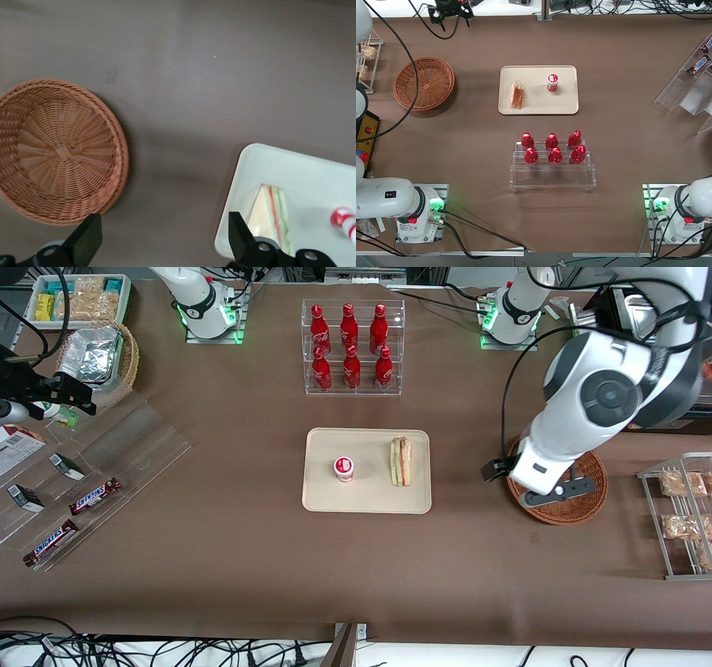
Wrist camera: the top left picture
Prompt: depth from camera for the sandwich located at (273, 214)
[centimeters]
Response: 42.3 cm

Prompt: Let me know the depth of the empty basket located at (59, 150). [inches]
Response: 18.1 in

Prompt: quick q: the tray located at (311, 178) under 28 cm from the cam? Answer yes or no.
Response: no

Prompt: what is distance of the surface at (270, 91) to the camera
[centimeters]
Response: 43.5 cm

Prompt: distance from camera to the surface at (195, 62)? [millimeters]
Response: 435 mm

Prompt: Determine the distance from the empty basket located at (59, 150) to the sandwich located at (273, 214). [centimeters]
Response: 46.1 cm

